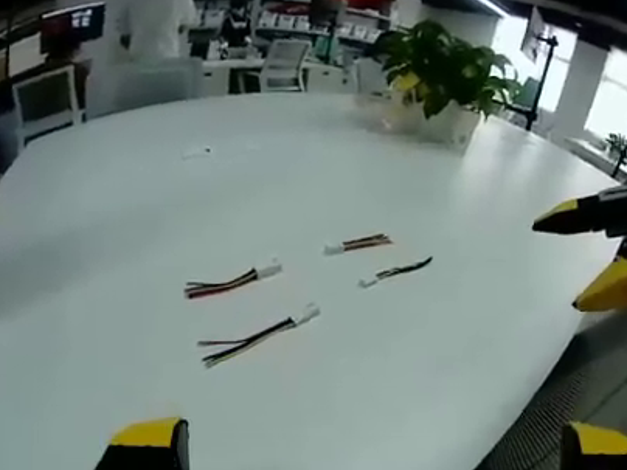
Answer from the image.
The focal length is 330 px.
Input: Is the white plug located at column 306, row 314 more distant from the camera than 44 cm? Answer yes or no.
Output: No.
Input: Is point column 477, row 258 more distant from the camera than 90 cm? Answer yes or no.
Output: No.
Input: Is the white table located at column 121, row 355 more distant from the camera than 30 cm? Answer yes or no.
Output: No.
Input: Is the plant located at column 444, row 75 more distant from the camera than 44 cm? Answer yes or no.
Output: Yes.
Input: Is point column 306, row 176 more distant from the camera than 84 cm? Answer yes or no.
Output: No.
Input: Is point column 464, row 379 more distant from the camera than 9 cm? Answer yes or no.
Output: Yes.
